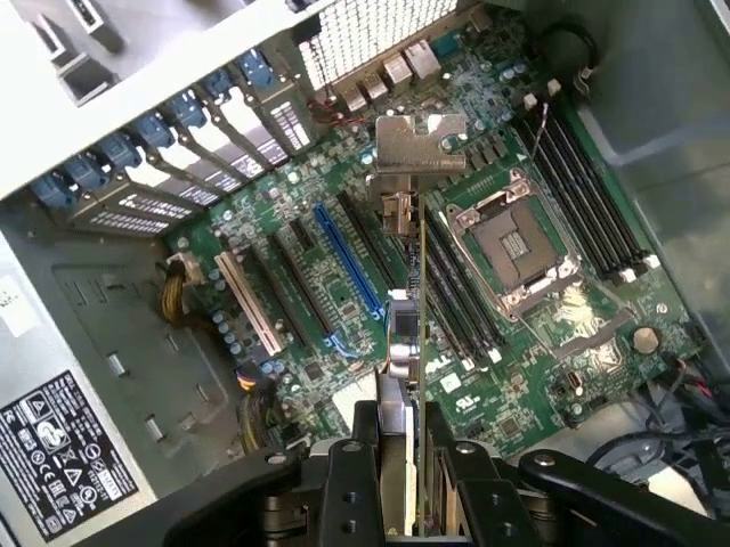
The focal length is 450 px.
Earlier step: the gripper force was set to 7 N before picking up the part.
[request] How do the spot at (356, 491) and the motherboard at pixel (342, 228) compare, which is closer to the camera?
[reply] the spot at (356, 491)
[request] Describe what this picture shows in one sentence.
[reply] A black gripper holds an expansion card edge-on above a green motherboard inside an open computer case.
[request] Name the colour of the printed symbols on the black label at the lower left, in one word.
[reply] White
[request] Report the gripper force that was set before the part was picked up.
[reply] The gripper force was set to 7 N.
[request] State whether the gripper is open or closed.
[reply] Closed on a card
